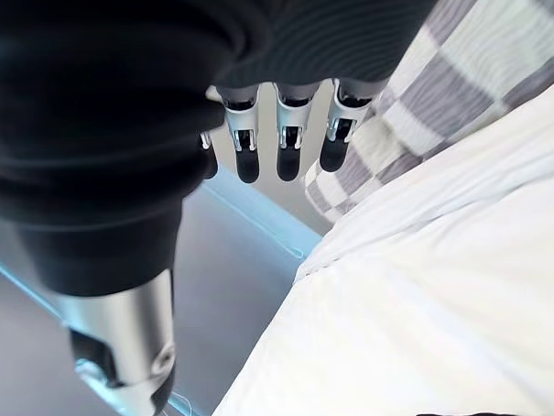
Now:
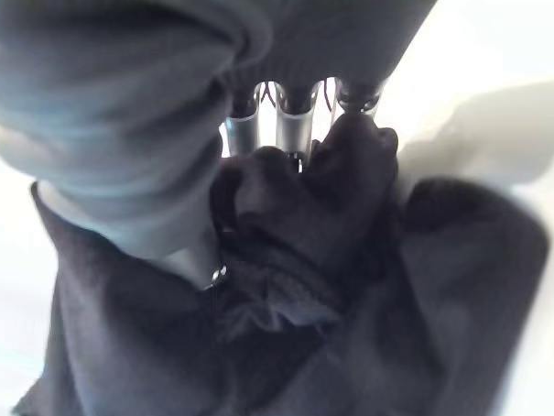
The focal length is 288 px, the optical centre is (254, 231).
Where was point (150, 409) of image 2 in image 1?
out of view
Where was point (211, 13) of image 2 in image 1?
on the gripper
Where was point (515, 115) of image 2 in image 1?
out of view
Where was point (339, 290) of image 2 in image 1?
out of view
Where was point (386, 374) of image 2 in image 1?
out of view
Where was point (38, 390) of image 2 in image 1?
out of view
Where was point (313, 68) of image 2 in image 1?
on the gripper
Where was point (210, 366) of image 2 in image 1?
out of view
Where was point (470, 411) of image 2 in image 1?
out of view
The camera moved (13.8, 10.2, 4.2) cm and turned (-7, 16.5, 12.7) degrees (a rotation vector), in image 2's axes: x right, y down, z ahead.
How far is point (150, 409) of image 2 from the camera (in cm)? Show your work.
In image 1: out of view, so can't triangulate
Depth by eye ≈ 7.6 cm
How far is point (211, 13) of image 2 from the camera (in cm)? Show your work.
In image 1: it moves with the camera, so can't triangulate
Depth by eye ≈ 4.6 cm
